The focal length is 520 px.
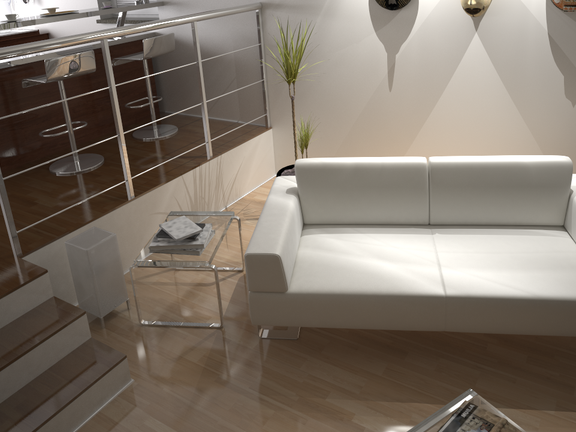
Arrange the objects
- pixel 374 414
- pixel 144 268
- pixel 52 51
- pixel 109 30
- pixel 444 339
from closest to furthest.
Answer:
1. pixel 374 414
2. pixel 444 339
3. pixel 109 30
4. pixel 144 268
5. pixel 52 51

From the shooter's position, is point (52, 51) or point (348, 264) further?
point (52, 51)

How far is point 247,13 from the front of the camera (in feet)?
13.4

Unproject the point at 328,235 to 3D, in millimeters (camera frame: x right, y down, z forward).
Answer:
(218, 102, 2865)

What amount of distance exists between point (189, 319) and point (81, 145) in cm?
214

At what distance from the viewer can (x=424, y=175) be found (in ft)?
9.25

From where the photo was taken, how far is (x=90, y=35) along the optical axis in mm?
2797

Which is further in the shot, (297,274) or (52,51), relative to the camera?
(52,51)

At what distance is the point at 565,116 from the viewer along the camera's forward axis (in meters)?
3.16

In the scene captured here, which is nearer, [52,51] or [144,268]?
[144,268]

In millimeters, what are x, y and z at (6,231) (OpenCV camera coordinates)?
(-1595, 83, 3046)

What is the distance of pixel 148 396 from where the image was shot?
2523 mm

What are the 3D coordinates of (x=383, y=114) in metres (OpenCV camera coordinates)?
(0.71, -0.75, 3.82)

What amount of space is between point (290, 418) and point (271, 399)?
0.44 feet

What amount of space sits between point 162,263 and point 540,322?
1.78 metres

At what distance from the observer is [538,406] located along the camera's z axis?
232cm

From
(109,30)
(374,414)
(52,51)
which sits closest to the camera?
(374,414)

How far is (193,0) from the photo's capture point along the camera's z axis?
433 centimetres

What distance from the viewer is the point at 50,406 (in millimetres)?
2304

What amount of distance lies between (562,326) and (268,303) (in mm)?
1281

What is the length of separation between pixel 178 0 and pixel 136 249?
2305 millimetres

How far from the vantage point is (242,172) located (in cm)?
424

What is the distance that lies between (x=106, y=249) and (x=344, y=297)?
129cm
